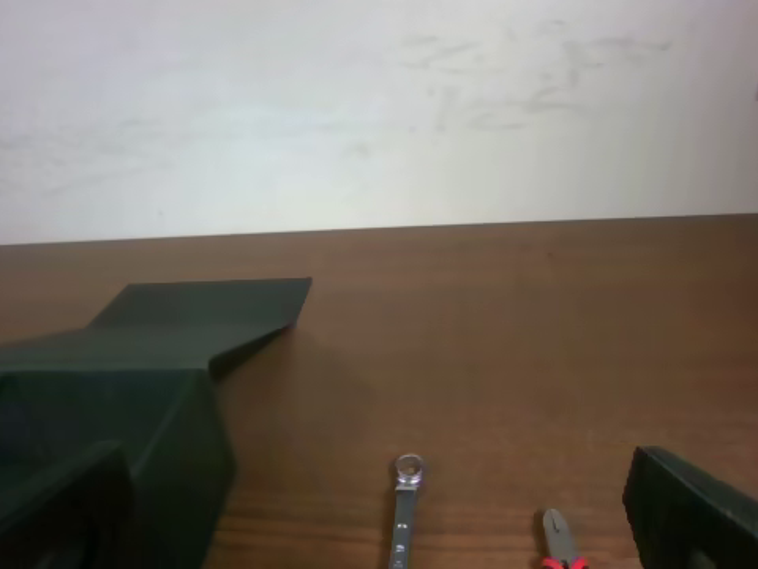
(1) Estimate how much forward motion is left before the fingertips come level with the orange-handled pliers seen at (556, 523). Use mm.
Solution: around 117mm
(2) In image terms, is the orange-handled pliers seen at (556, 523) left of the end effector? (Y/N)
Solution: N
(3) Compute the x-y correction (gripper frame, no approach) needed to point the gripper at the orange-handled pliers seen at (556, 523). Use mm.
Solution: right 92mm, down 151mm
